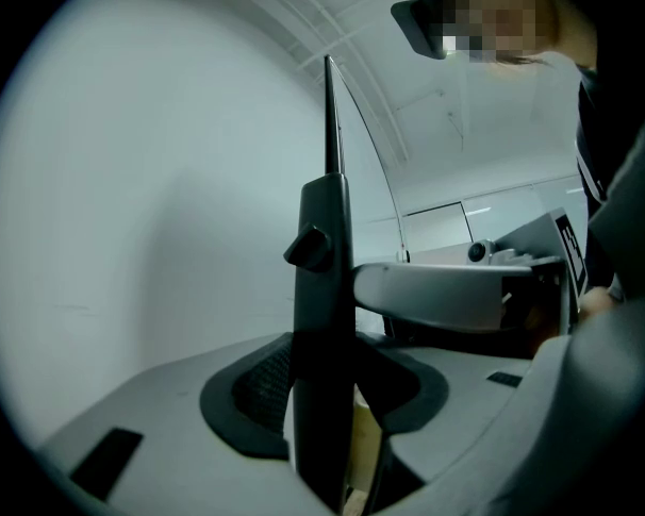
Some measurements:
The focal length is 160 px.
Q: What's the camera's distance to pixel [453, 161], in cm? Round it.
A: Roughly 180 centimetres.
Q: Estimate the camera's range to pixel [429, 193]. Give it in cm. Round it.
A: Close to 206 centimetres.
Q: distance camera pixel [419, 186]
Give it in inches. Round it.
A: 84 inches from the camera.
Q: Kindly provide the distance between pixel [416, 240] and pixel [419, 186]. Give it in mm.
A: About 861 millimetres apart.
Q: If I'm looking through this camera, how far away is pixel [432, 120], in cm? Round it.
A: Maybe 156 centimetres.
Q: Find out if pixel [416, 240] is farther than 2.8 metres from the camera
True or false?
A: false
